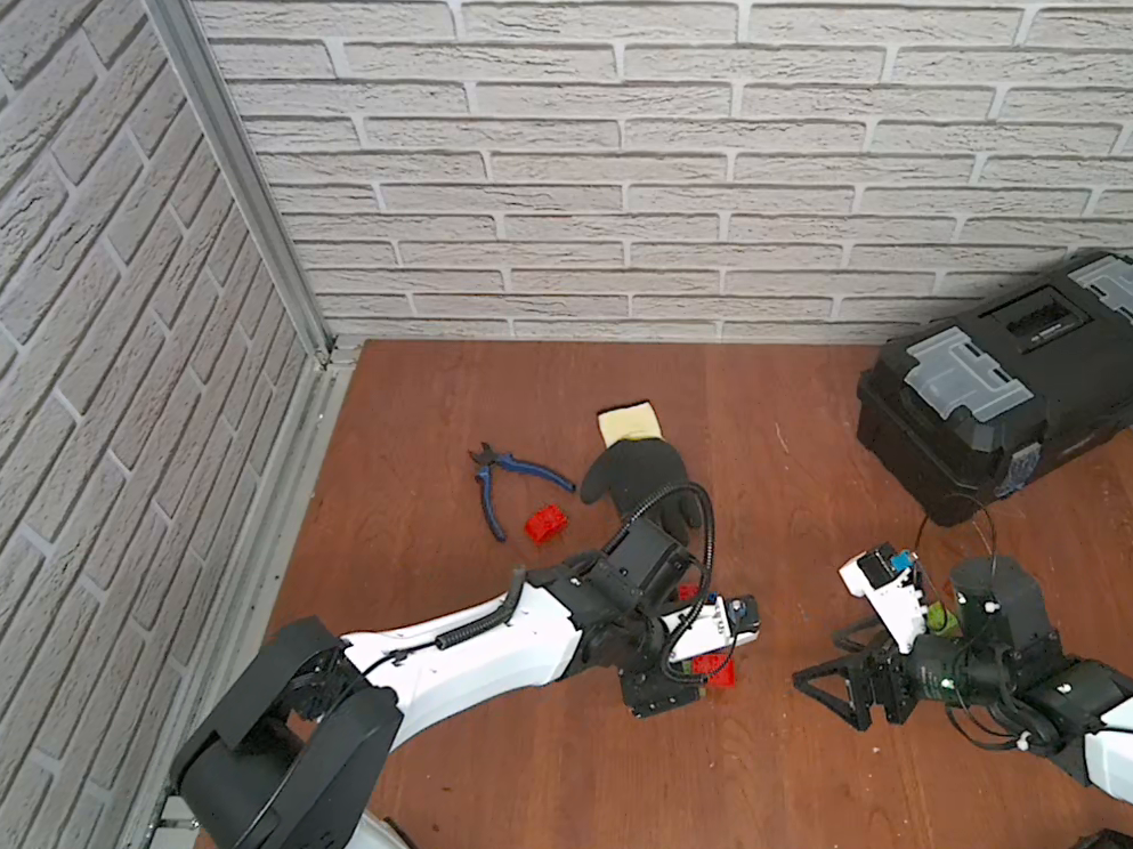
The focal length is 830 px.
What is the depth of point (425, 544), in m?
1.016
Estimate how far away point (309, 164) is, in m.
1.046
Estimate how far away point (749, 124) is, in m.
1.005
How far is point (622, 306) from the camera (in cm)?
122.2
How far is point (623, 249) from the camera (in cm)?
114.5
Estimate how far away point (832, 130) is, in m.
1.012
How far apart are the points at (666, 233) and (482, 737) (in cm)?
67.5
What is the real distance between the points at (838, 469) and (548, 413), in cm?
40.4
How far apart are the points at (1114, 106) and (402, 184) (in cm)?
88.0
